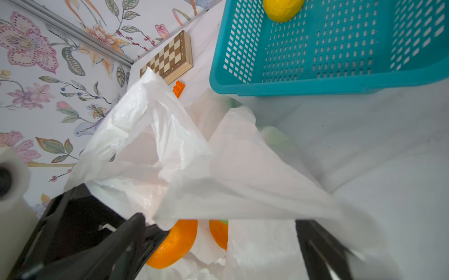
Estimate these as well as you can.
Q: To centre the teal basket at pixel (x=349, y=46) in view, should the wrist camera pan right or left?
A: left
B: right
A: B: right
Q: Advising a photographer using on-camera flash on two matching objects: which risks being overexposed, the orange block at pixel (x=178, y=88) or the orange fruit at pixel (x=176, y=244)?
A: the orange fruit
B: the orange block
A: A: the orange fruit
Q: Swinging the camera left or right: which one points it more at the teal basket at pixel (x=349, y=46)?
A: right
B: left
A: A: right
